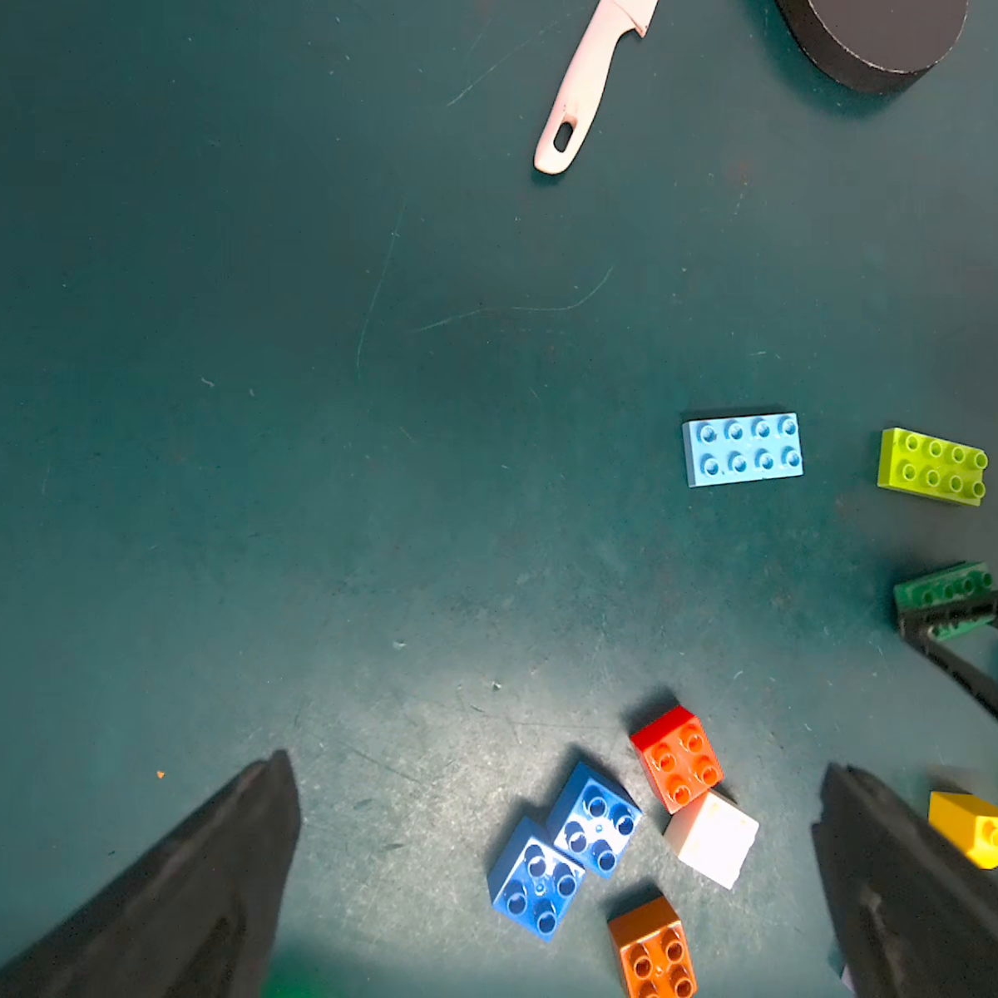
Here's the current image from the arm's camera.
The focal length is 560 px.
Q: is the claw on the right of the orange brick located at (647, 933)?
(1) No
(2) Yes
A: (1) No
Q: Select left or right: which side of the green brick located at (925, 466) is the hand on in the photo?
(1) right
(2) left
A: (2) left
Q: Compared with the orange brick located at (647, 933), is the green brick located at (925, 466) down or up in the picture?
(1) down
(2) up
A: (2) up
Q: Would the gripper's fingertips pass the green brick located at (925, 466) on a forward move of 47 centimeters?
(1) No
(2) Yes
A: (2) Yes
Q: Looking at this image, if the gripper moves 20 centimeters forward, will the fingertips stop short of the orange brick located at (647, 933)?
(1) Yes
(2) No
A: (2) No
